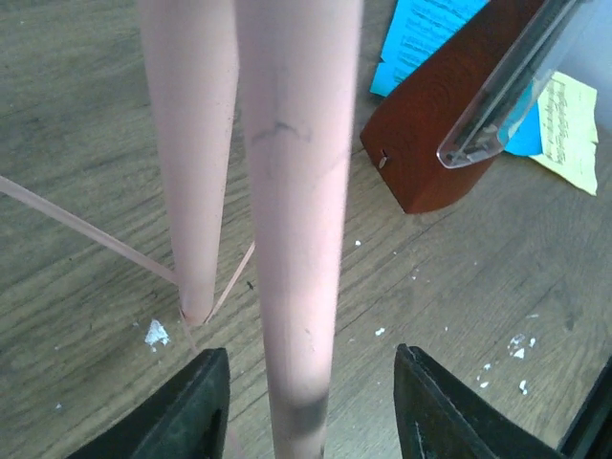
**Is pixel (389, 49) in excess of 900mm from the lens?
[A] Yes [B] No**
[B]

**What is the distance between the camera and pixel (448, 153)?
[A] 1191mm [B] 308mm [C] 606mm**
[B]

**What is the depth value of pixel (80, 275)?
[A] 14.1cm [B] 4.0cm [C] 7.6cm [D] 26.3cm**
[D]

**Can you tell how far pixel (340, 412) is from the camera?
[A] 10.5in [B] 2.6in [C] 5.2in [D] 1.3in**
[A]

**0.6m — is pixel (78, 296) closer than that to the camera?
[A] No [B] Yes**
[B]

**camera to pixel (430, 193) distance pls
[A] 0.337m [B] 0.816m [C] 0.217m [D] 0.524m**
[A]

